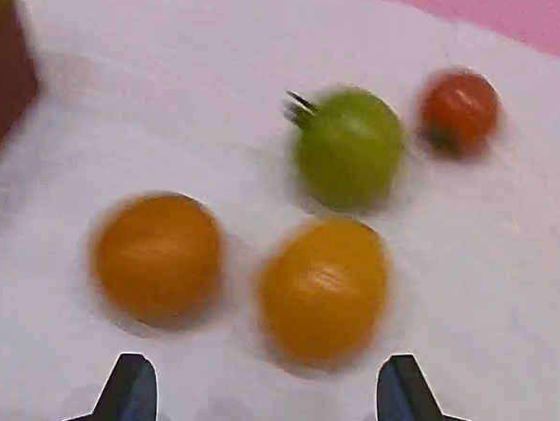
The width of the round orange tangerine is 1.4 inches.
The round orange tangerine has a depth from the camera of 5.8 inches.
